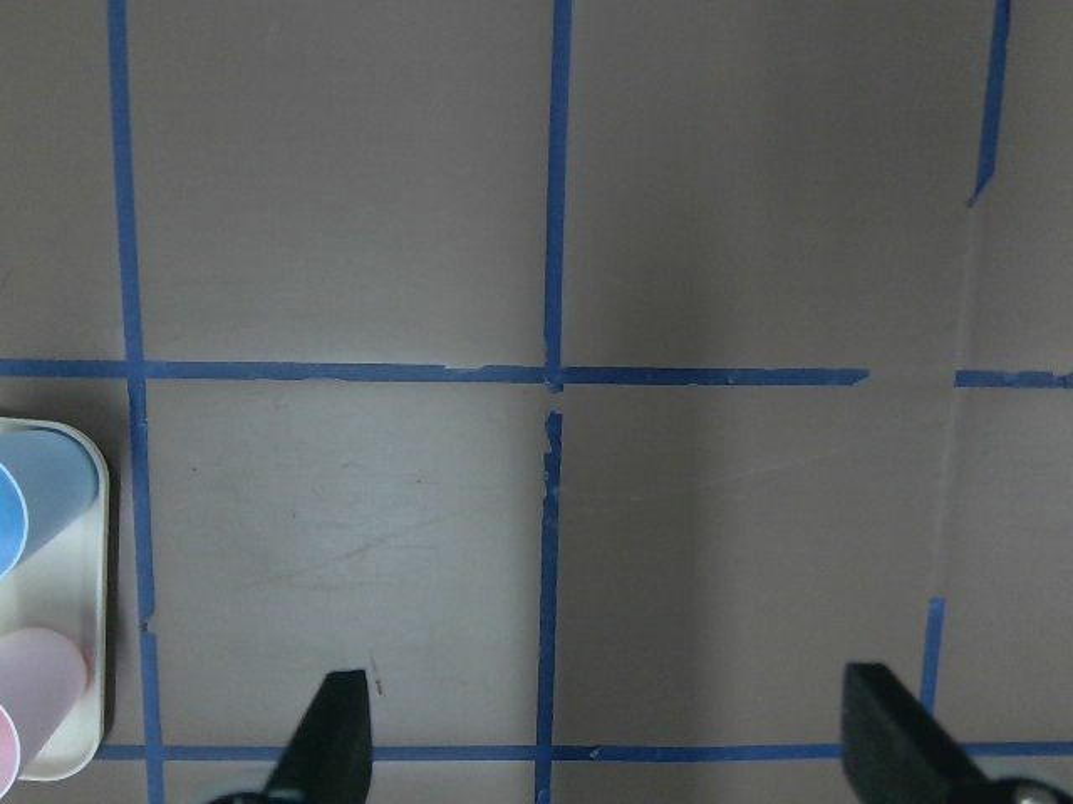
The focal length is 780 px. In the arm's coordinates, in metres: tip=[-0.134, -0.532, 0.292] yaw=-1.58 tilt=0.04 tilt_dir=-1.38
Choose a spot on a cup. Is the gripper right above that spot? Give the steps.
Cup: at (42, 665)
Spot straight below the gripper: (548, 449)
Offset right in the picture ≈ -0.283 m
Offset up in the picture ≈ -0.110 m
Picture right, in the arm's axes = (cos(yaw), sin(yaw)) = (cos(-1.58), sin(-1.58)) = (-0.009, -1.000)
Picture up, in the arm's axes = (-sin(yaw), cos(yaw)) = (1.000, -0.009)
Move = offset right · picture right + offset up · picture up = -0.283 · (-0.009, -1.000) + (-0.110) · (1.000, -0.009) = (-0.107, 0.284) m
Goal = tip + move = (-0.134, -0.532) + (-0.107, 0.284) = (-0.241, -0.248) m
Length of the move = √((-0.107)² + 0.284²) = 0.303 m
Lined up (within 0.02 m)? 0.303 ≥ 0.02, so no
